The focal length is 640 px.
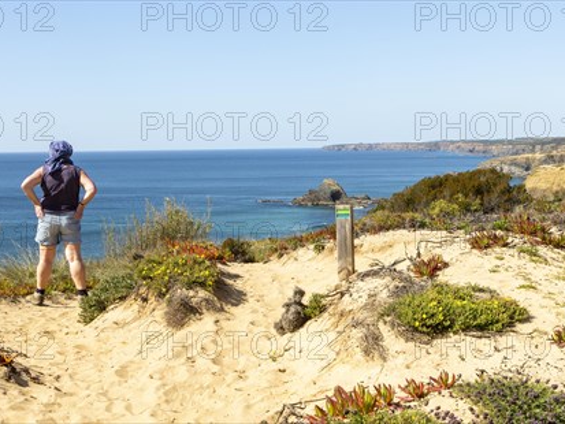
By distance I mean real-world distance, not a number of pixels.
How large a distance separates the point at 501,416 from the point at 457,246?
6.49 m

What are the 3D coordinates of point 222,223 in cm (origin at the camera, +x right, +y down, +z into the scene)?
(-479, 93, 5042)

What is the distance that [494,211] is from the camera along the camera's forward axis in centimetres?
1832

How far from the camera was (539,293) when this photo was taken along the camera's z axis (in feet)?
30.4

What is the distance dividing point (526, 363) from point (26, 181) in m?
7.84

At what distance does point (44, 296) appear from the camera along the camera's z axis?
40.2 feet

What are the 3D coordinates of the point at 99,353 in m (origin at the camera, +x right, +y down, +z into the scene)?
(-2.77, 2.14, 9.57)

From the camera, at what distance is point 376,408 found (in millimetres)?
6273

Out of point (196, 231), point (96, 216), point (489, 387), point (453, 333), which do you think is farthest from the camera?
point (96, 216)

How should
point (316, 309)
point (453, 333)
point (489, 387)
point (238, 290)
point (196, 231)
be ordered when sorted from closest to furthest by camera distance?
point (489, 387) → point (453, 333) → point (316, 309) → point (238, 290) → point (196, 231)

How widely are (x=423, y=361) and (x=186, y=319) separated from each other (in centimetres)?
427

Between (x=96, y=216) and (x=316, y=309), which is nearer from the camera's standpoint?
(x=316, y=309)

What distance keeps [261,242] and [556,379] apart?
10292mm

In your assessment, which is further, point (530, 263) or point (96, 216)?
point (96, 216)

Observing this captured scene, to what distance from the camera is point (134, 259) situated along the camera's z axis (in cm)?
1391

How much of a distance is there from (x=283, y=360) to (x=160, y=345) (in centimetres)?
201

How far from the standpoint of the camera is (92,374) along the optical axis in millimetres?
8688

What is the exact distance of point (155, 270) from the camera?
37.1ft

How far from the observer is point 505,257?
1116 cm

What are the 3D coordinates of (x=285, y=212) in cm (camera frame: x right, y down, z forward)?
(25, 7, 6004)

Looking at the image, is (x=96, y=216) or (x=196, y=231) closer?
(x=196, y=231)

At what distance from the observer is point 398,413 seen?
604 centimetres

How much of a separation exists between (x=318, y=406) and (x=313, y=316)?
11.8ft
